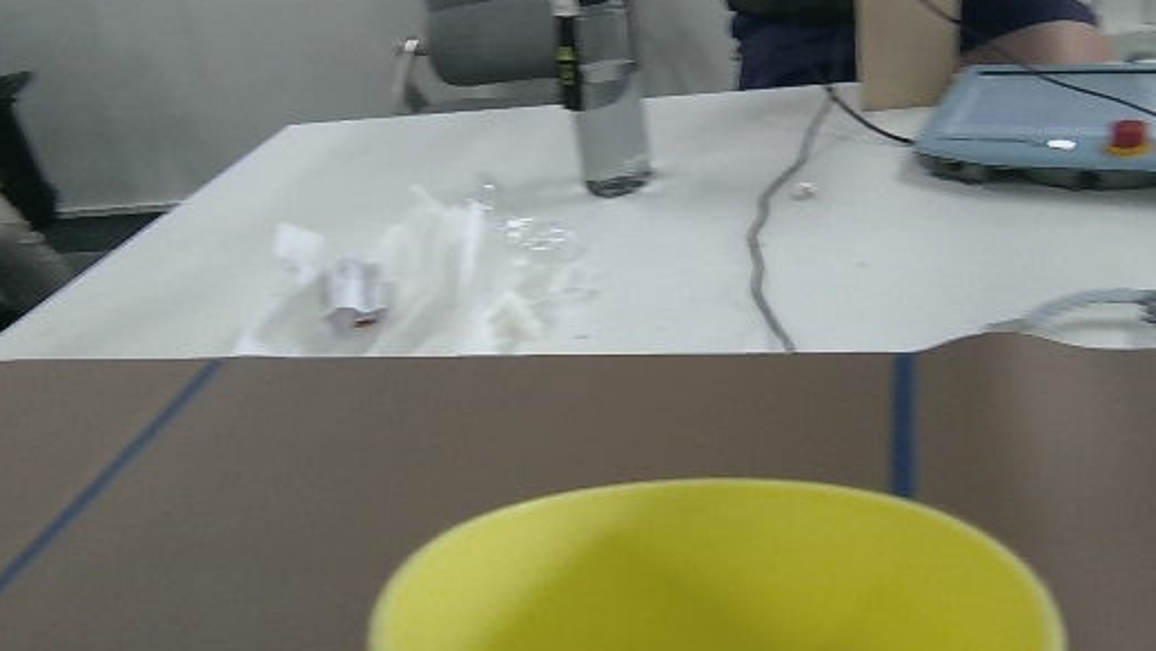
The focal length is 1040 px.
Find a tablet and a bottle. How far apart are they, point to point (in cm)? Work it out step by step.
Tablet: at (1123, 128), depth ≈ 84.6 cm
Bottle: at (611, 76), depth ≈ 96.5 cm
Offset in the image plane ≈ 42.4 cm
Depth offset = 96.5 - 84.6 = 11.9 cm
Distance = sqrt(offset in the image plane^2 + depth offset^2) = sqrt(42.4^2 + 11.9^2) = 44.0 cm
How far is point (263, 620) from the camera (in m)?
0.44
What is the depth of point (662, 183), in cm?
102.6
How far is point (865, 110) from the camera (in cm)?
111.3
